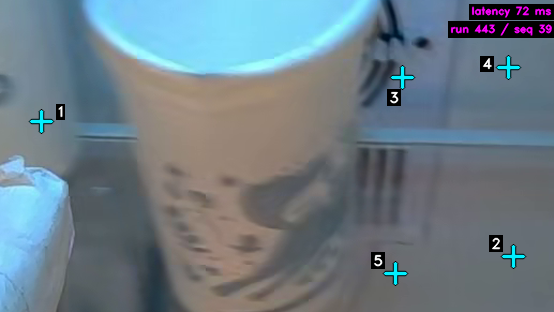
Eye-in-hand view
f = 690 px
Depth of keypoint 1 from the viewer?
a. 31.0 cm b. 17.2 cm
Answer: a
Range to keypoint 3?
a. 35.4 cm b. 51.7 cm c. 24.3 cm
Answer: a
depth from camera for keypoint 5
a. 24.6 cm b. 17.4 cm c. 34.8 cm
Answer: c
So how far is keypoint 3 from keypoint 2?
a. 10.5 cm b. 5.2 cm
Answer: a
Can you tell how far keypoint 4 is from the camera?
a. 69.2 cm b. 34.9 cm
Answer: b
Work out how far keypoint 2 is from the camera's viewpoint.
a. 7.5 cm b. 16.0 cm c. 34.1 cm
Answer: c
